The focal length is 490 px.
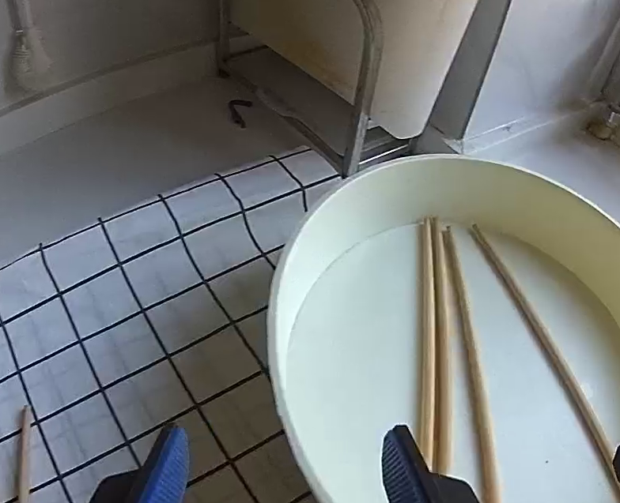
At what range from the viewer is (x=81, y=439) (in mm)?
245

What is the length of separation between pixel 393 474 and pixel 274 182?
276 mm

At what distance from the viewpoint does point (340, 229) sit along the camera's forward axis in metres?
0.303

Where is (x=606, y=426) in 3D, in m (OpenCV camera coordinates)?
(0.198, 0.108, 0.260)

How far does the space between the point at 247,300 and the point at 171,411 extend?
9.1 cm

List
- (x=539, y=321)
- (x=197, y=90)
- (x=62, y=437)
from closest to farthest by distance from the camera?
(x=62, y=437), (x=539, y=321), (x=197, y=90)

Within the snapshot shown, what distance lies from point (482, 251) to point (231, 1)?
13.18 inches

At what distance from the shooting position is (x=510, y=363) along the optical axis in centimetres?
28.3

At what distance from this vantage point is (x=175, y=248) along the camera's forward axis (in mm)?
328

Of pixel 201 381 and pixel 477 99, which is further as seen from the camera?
pixel 477 99

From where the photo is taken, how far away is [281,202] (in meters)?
0.353

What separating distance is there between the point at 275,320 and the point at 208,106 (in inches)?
12.39

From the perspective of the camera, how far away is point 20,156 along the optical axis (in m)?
0.398

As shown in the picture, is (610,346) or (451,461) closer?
(451,461)

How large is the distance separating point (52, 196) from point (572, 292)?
16.80 inches

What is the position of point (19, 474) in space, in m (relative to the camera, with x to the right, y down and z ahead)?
(-0.168, 0.124, 0.220)

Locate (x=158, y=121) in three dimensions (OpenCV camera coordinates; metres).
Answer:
(-0.144, -0.128, 0.442)

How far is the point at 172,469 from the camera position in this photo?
96 mm

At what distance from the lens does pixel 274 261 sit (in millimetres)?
343

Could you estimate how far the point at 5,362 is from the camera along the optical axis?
26.6 cm

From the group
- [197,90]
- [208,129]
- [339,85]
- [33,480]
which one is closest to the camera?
[33,480]

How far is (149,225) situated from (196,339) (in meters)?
0.087
